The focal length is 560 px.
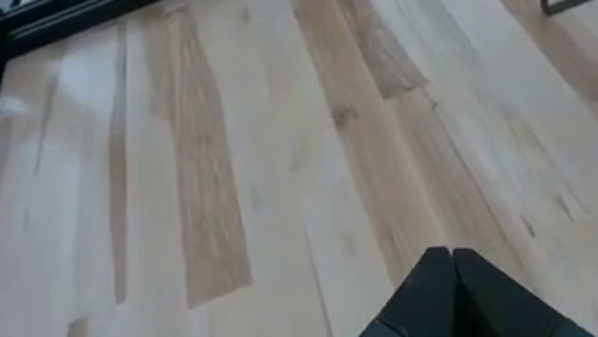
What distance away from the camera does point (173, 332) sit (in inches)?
15.18

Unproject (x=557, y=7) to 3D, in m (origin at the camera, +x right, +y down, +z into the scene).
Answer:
(0.217, -0.136, 0.446)

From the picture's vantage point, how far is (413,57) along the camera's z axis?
46.8 centimetres

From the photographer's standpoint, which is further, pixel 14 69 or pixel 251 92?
pixel 14 69

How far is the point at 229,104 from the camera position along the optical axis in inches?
20.19

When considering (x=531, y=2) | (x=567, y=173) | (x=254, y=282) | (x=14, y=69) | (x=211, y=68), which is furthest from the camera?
(x=14, y=69)

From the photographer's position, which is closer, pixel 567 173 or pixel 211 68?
pixel 567 173

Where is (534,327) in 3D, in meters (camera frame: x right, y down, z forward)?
(0.030, 0.020, 0.068)

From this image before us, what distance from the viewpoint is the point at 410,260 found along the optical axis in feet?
1.16

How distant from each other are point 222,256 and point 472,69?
240 mm

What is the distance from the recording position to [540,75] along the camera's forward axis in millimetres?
409

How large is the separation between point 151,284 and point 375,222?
0.17 meters

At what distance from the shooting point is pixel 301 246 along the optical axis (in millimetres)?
391

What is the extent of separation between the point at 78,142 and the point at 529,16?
41.7 centimetres

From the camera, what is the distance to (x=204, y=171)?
469mm

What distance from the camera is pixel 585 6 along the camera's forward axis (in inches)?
17.22

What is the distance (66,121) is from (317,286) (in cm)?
33.5

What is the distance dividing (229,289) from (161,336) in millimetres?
51

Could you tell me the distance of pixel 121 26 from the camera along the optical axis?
658mm

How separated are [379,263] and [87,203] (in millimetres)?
262

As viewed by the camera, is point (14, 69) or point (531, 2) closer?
point (531, 2)

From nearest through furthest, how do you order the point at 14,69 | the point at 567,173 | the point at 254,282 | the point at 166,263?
the point at 567,173 < the point at 254,282 < the point at 166,263 < the point at 14,69

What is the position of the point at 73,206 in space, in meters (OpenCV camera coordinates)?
(-0.181, 0.031, 0.497)
